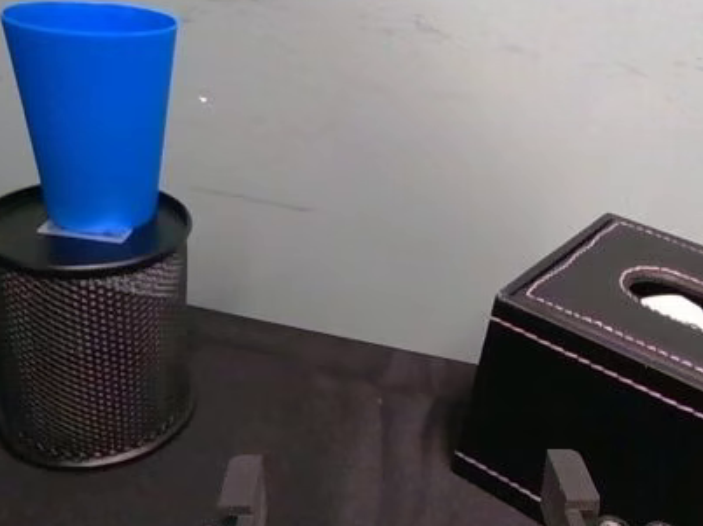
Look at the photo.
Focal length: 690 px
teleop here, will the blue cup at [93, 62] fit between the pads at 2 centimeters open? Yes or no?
no

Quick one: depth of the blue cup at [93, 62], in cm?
It's roughly 23.6 centimeters from the lens.

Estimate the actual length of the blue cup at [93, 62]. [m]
I'd say 0.093 meters.

